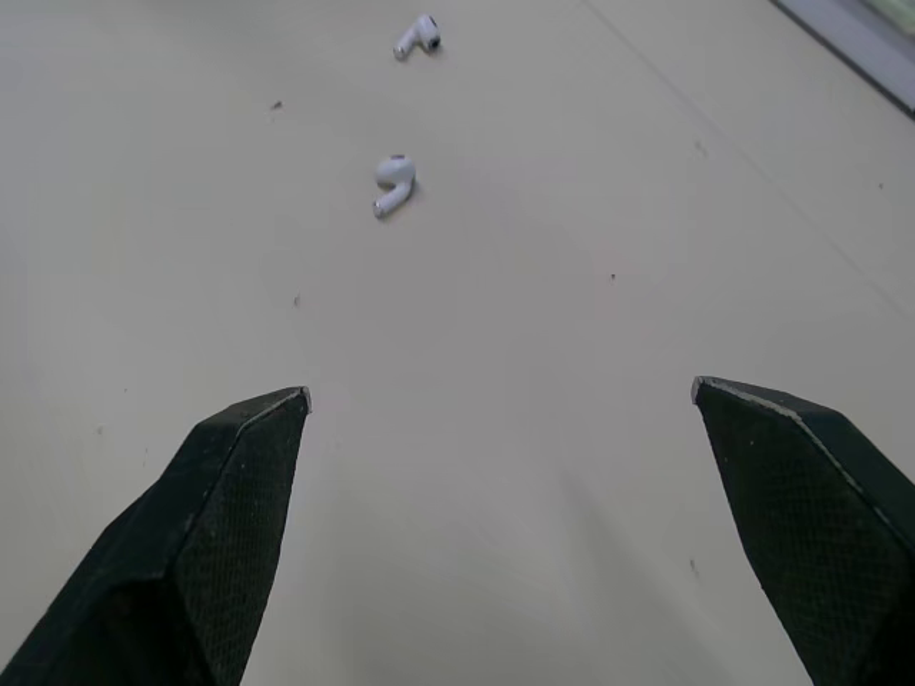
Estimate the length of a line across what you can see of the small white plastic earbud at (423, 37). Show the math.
True size ≈ 2.7 cm
Edges: (402, 59), (436, 25)
Size in the image = sqrt((436 - 402)^2 + (59 - 25)^2) = 48 px
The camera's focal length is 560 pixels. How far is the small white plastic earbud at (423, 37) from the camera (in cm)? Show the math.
Depth = focal length * true size / size in the image = 560 * 2.7 / 48 = 31.5 cm
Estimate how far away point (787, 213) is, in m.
0.293
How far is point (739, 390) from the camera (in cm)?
9.0
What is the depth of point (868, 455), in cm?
6.7
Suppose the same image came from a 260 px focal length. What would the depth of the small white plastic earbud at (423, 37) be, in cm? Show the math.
Depth = focal length * true size / size in the image = 260 * 2.7 / 48 = 14.6 cm
